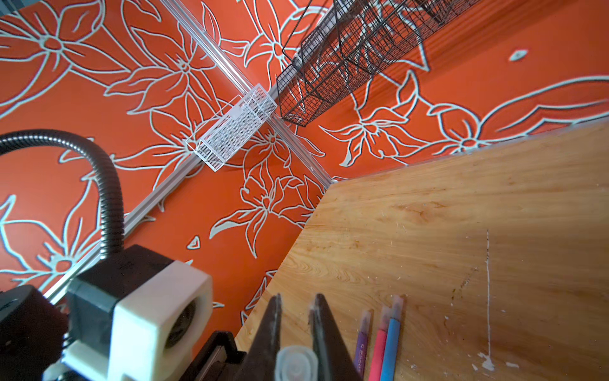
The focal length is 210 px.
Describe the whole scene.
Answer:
A wooden surface sits in a corner between bright orange walls decorated with white flower outlines. Wire baskets hang near a metal rail, and several slim coloured pens lie on the wood. Dark gripper fingers and a black-and-white device with a ribbed hose are in the foreground.
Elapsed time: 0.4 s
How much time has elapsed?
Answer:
The elapsed time is 0.4 s.
How much distance separates the camera from the spot seen at column 297, row 364?
Answer:
The spot seen at column 297, row 364 appears at a camera distance of 6.1 cm.
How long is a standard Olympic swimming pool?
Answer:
50 metres
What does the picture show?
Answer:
A dark gripper points towards a wooden surface with a few coloured pens on it, next to orange walls with white floral outlines.
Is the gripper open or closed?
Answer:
The gripper looks at least partly open, with a gap between its dark fingers.
